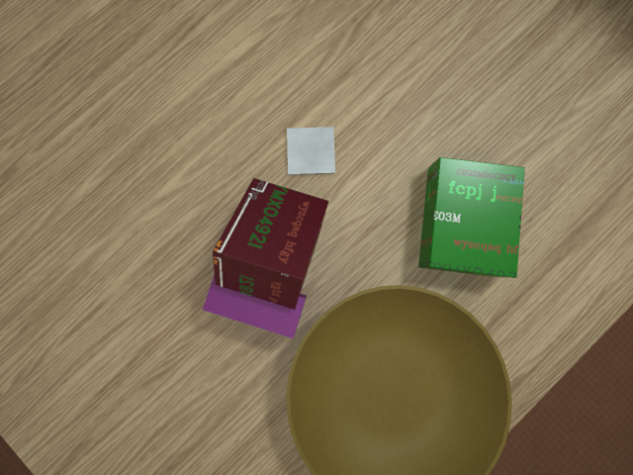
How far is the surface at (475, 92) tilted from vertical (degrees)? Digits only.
90

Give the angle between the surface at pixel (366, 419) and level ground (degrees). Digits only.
0

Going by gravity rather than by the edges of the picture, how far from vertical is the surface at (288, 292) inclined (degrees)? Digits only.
34

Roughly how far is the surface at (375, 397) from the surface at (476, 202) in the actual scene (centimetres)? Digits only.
20

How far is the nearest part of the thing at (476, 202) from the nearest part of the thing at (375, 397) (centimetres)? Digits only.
2

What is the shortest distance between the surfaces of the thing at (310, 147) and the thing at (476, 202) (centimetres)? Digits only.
9

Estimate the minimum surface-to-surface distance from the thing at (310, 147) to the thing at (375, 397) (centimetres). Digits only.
12

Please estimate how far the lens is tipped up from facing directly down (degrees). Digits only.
5

